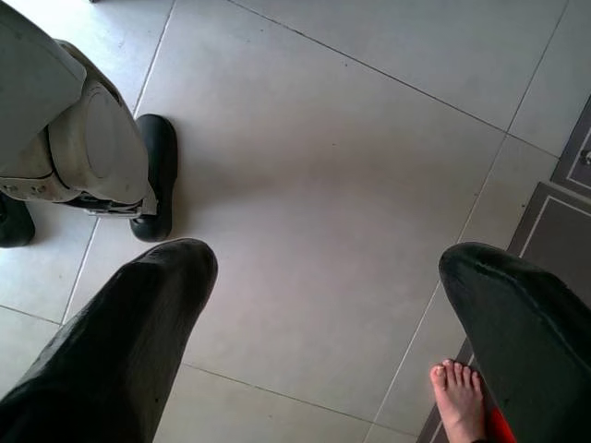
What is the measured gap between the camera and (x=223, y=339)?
647 mm

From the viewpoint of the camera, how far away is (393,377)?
702 mm

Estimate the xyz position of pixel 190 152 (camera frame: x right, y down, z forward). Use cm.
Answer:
(-16.7, -10.1, 58.4)

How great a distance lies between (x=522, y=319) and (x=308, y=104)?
0.555m

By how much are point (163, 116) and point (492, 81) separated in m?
0.534

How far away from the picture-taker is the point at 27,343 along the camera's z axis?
61.4 cm

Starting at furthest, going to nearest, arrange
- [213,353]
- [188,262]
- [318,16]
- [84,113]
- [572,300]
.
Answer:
[213,353], [318,16], [84,113], [188,262], [572,300]

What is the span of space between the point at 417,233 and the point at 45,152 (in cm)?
56.6

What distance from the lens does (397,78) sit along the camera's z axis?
59.6 cm

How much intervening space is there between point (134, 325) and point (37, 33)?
0.170m

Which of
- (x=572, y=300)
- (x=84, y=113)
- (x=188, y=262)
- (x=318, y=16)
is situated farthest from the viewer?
(x=318, y=16)

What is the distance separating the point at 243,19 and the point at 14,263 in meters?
0.524

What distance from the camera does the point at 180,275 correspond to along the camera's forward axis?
8.0cm

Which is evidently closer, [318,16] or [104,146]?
[104,146]

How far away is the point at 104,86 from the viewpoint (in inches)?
9.46

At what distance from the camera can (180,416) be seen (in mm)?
666

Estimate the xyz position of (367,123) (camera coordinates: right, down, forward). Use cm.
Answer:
(11.2, -15.2, 60.2)

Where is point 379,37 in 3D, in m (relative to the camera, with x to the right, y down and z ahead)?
(0.127, -0.281, 0.582)

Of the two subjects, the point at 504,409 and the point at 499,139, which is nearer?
the point at 504,409

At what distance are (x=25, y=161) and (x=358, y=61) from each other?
503 mm

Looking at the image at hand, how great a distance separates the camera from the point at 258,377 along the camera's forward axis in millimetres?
668

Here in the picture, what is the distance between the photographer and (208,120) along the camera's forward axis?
1.895 ft

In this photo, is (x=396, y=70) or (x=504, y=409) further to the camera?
(x=396, y=70)
